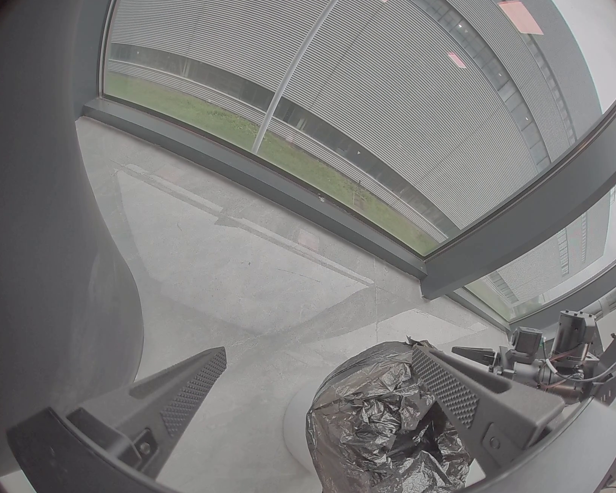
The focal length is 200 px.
Query: Hey, which is nearer the camera, the point at (261, 257) or the point at (195, 243)?
Result: point at (195, 243)
Query: closer one? the point at (322, 114) / the point at (264, 409)
Result: point at (264, 409)
Query: What is the distance between the point at (195, 243) and the point at (330, 236), measured point to point in m? Digits only.
Result: 0.372
Query: How far is the point at (330, 236) from where the picture was taken in m? Digits only.
Result: 0.594
Query: does the point at (347, 289) sit further than 1 m away from the lens
Yes or no?
Result: No
Query: What's the spatial distance between the point at (261, 257) and the point at (347, 289) in m? Digits only.
Result: 0.244
Query: Please tell me the depth of the point at (372, 93) as seen from the camera. Use m. Digits only.
Result: 0.362
Query: Tell me the distance between the point at (264, 409) and the point at (322, 114). Use m. Digits only.
Result: 0.631
